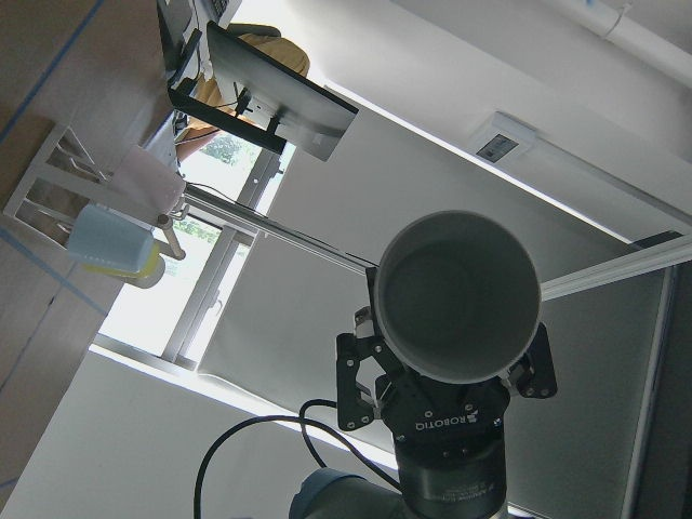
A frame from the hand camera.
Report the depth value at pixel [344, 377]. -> About 34 centimetres
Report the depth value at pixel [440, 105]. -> About 263 centimetres
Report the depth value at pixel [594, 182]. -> About 272 centimetres
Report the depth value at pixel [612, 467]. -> About 282 centimetres
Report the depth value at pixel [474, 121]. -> About 266 centimetres
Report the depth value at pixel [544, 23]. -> About 229 centimetres
